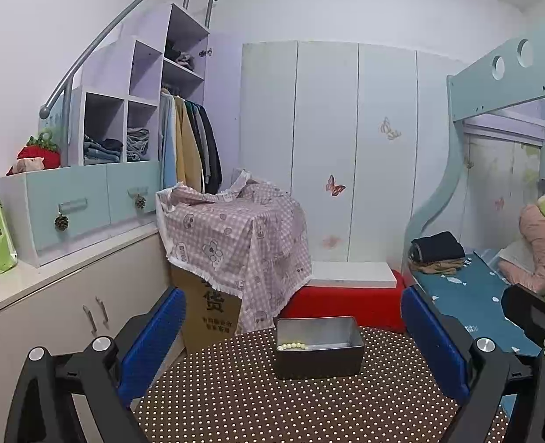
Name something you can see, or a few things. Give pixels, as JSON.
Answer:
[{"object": "grey metal box", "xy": [318, 346]}]

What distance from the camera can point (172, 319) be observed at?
103 millimetres

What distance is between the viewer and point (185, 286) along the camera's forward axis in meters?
1.206

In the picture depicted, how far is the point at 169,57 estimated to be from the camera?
128.3 cm

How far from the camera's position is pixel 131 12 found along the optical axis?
3.635 ft

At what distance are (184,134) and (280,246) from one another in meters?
0.758

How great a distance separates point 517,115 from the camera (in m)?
0.941

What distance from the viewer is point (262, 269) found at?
1.054 metres

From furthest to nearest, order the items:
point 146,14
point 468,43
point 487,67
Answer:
point 468,43
point 146,14
point 487,67

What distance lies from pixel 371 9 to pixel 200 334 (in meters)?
2.262

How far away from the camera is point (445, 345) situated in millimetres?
70

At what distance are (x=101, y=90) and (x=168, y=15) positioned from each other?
2.152 ft

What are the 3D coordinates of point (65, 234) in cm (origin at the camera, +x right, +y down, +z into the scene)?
(-71.1, 5.0, 72.8)

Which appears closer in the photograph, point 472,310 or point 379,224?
point 472,310

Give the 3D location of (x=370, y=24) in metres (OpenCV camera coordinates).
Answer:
(0.632, -1.324, 1.378)

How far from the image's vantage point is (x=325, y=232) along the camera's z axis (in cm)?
175.7

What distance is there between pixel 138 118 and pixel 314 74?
109.9cm

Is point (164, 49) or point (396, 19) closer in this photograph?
point (164, 49)
